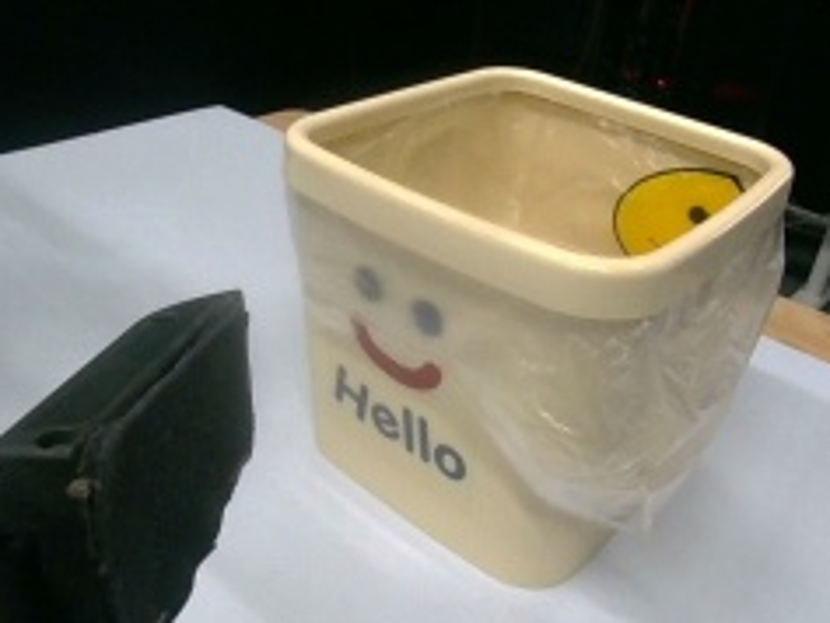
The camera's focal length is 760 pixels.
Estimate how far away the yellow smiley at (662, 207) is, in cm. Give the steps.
True span ≈ 5.6 cm
Endpoints: (617, 230), (727, 175)
Span in the image = √((727 - 617)² + (230 - 175)²) = 123 px
Depth = focal length · true span / span in the image = 760 · 5.6 / 123 = 34.6 cm
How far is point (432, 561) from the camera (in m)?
0.304
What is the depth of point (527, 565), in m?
0.290
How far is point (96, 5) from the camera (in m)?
0.899
